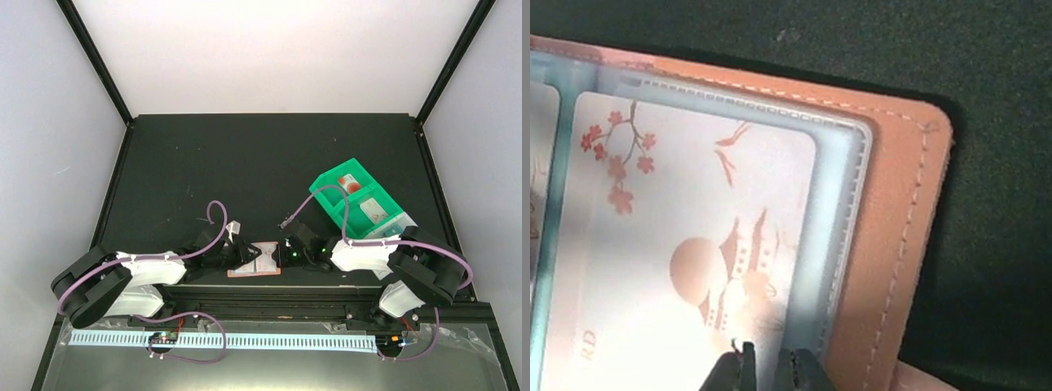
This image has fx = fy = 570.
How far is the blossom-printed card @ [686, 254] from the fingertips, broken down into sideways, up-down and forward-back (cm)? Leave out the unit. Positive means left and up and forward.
[1.5, 1.3, 1.8]

